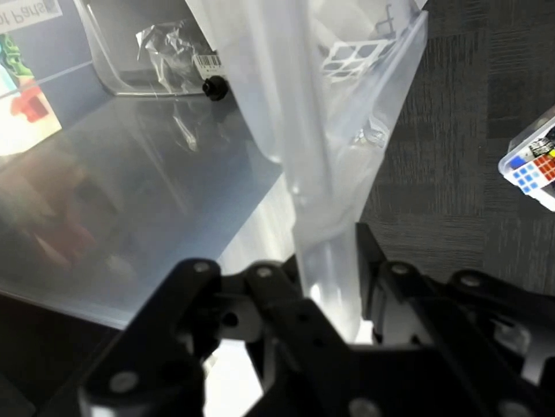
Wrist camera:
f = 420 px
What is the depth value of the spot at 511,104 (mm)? It's roughly 1230 mm from the lens.
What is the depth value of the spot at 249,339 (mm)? It's roughly 120 mm from the lens.
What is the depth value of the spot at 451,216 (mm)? It's roughly 1517 mm from the lens.
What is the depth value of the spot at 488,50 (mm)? It's roughly 1174 mm from the lens.
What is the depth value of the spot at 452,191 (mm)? It's roughly 1463 mm from the lens.
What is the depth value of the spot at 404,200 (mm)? It's roughly 1557 mm from the lens.
